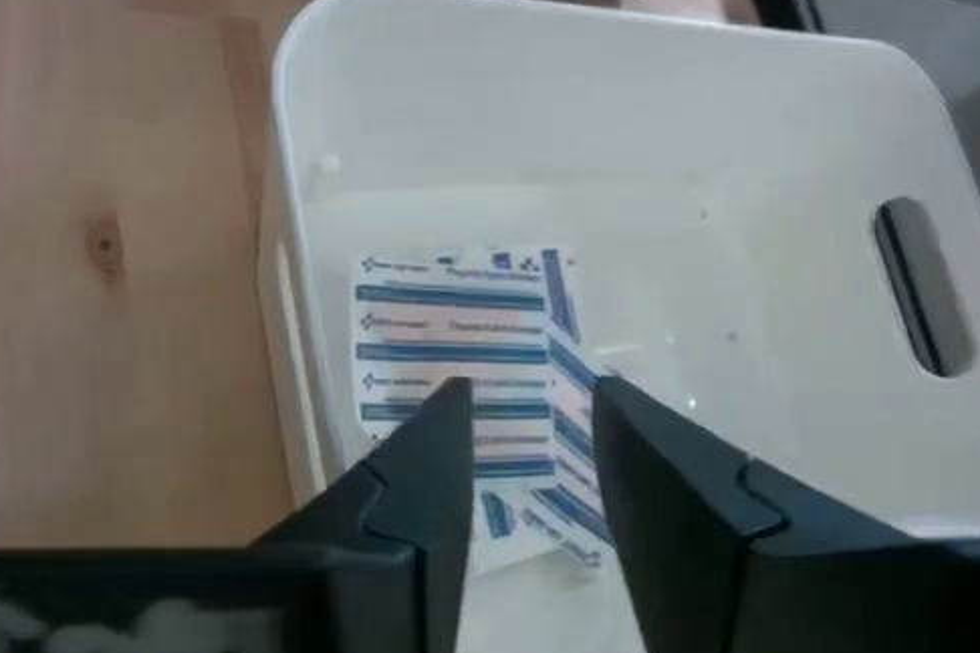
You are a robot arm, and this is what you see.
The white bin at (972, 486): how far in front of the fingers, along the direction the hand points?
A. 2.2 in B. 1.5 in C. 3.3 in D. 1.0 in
A
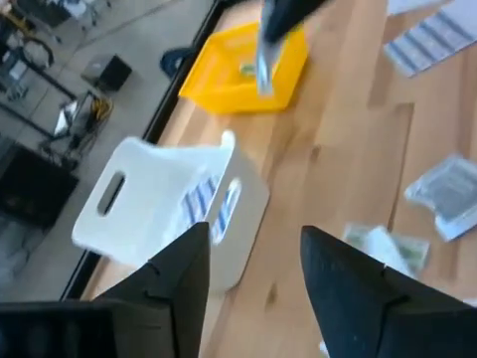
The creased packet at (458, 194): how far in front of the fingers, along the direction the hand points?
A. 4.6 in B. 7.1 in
A
